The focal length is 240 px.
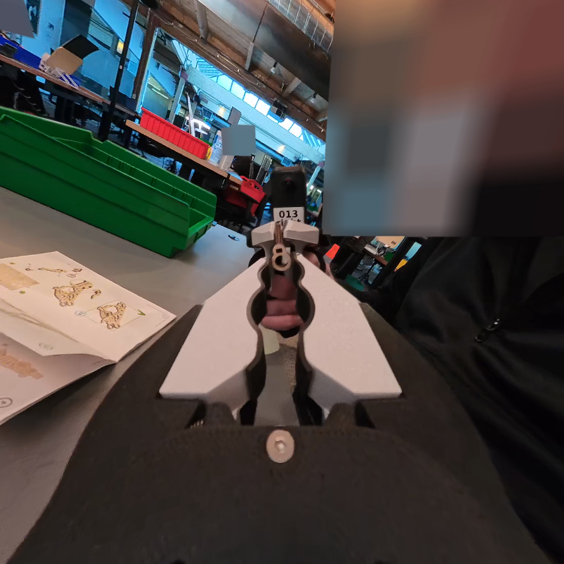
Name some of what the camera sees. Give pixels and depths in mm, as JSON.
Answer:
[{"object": "green bin", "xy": [107, 183], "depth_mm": 346}, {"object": "open instruction booklet", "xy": [76, 305], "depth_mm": 230}]

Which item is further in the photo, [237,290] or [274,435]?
[237,290]

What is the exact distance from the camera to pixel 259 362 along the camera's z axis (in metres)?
0.072

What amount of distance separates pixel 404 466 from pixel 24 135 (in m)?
0.514

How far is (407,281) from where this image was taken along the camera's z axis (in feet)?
1.284

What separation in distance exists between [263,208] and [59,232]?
218.1 centimetres

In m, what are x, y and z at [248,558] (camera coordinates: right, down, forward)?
(-0.005, 0.043, 0.036)

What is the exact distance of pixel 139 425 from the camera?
5.6 cm

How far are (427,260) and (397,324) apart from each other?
0.106 meters

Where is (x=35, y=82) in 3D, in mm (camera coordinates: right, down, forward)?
(-2371, -1919, 2275)

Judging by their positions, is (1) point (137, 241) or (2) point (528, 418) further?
(1) point (137, 241)

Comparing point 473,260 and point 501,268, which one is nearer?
point 501,268

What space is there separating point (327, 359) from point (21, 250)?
1.186ft

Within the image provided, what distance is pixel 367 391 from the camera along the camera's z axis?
0.208 feet

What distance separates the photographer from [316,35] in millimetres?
2875

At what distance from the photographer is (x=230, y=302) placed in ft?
0.312

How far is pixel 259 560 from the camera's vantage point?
3.6cm

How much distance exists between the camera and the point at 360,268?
3.757 m
